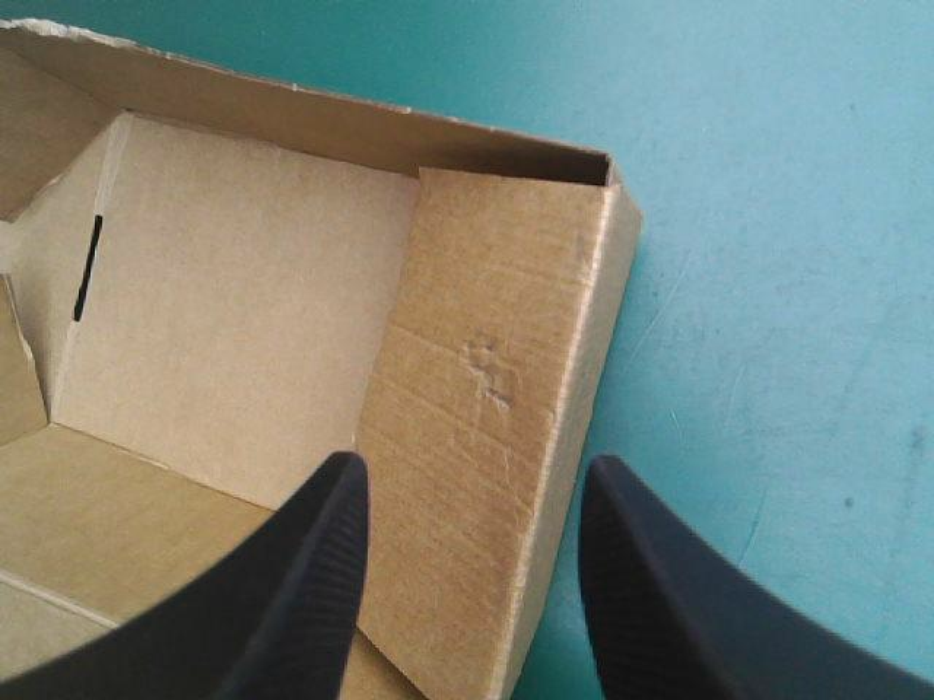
Advance the TCP 0.48 m along its approach direction: would it remain short of the box at <270, 276>? No.
How far laterally do the gripper fingers have to travel to be aligned with the box at <270, 276> in m? Digits only. Count left as positive. 0.103
